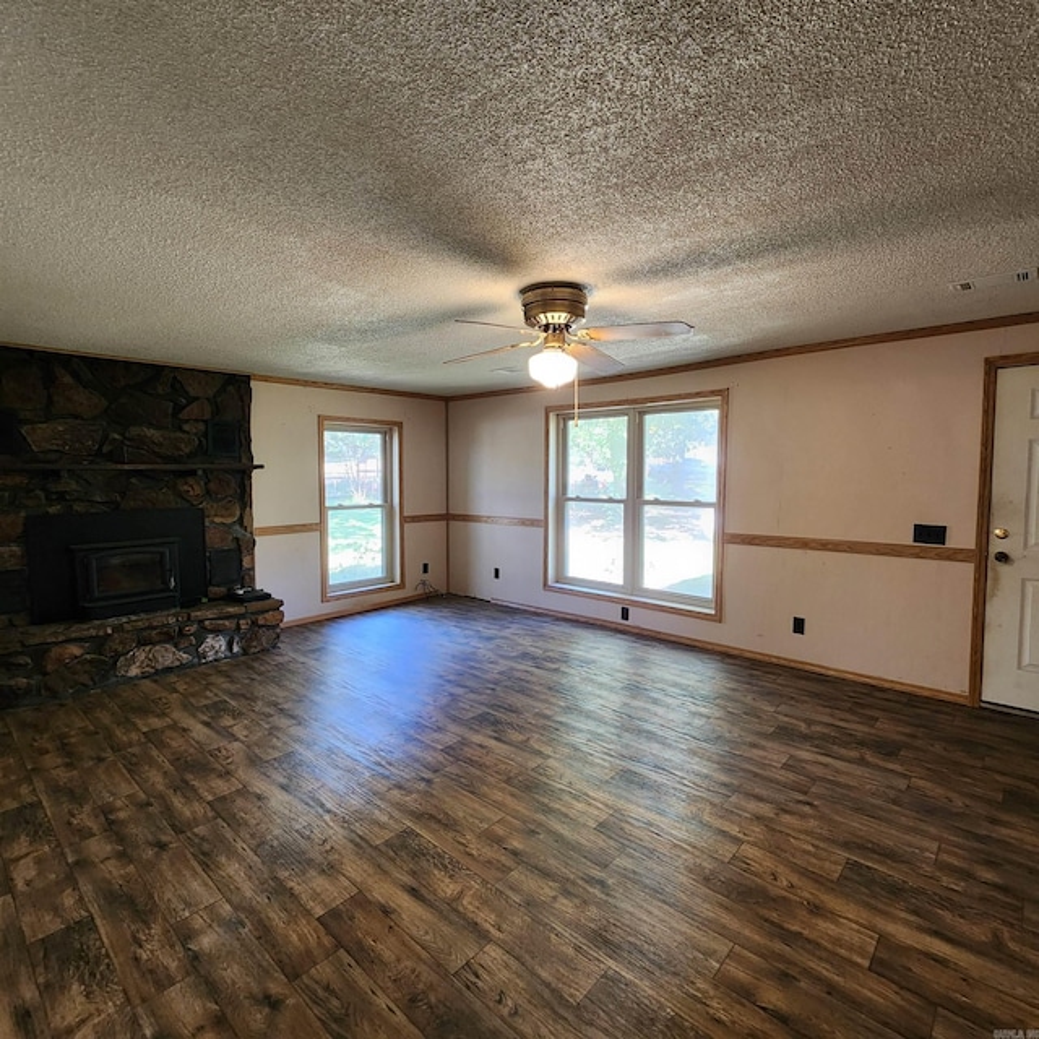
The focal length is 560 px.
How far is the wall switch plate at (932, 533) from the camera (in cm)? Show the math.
Opposite edges: (912, 534), (947, 536)
Physical span ≈ 22.7 cm
Span in pixels = √((947 - 912)² + (536 - 534)²) = 35 px
Depth = focal length × physical span / span in pixels = 560 × 22.7 / 35 = 363.2 cm
